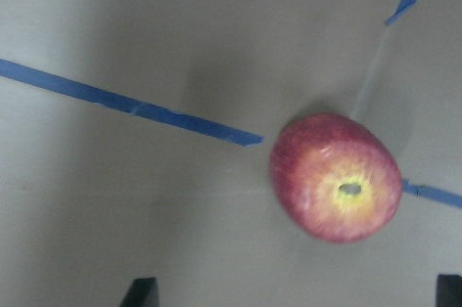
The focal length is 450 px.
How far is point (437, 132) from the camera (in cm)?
28.7
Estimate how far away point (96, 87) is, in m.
0.250
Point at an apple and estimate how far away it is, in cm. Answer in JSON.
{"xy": [336, 177], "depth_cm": 23.9}
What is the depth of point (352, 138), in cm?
24.8
